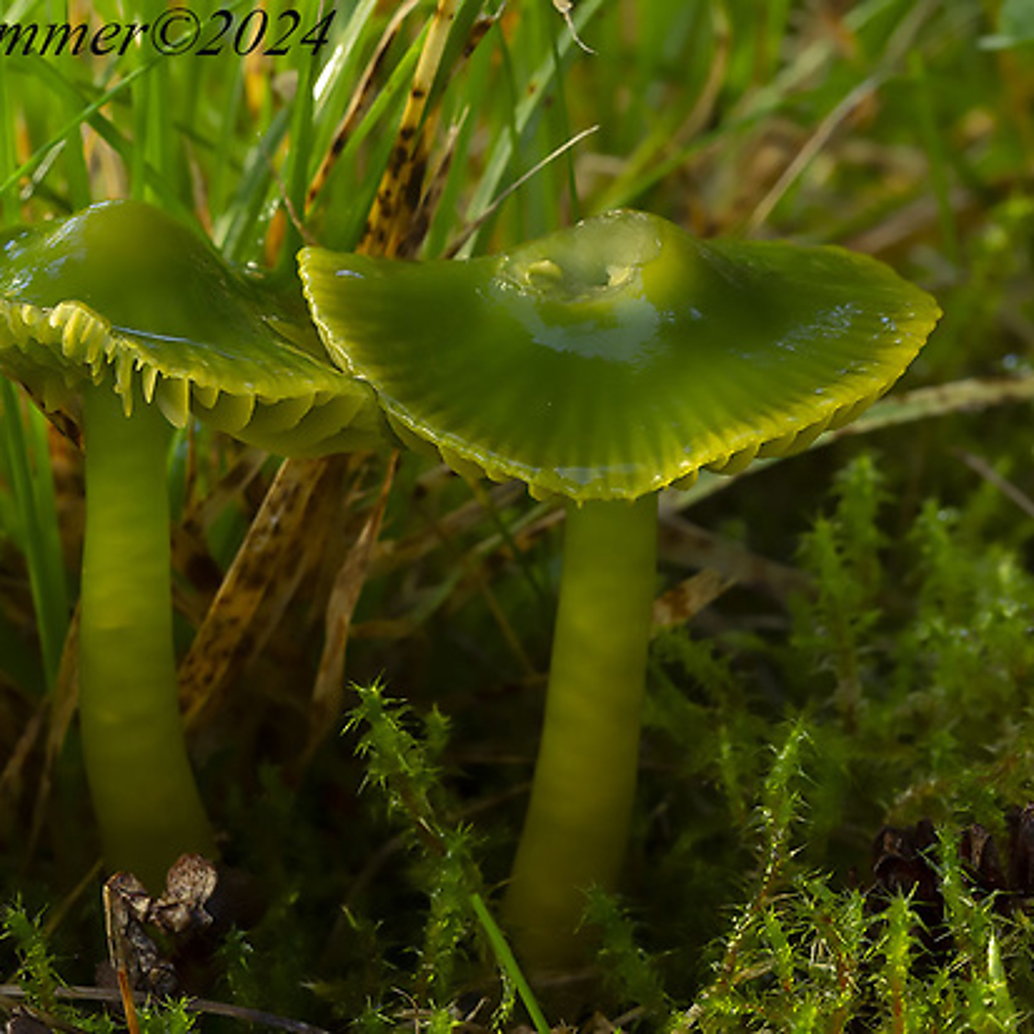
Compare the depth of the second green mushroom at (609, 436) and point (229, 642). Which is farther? point (229, 642)
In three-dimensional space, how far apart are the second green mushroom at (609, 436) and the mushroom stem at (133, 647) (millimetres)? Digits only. 26
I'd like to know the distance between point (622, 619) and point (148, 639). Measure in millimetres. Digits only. 23
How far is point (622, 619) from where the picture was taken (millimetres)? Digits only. 101
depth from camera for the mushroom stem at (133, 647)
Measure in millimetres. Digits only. 101
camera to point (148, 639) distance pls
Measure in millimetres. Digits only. 102
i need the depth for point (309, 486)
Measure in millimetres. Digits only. 110
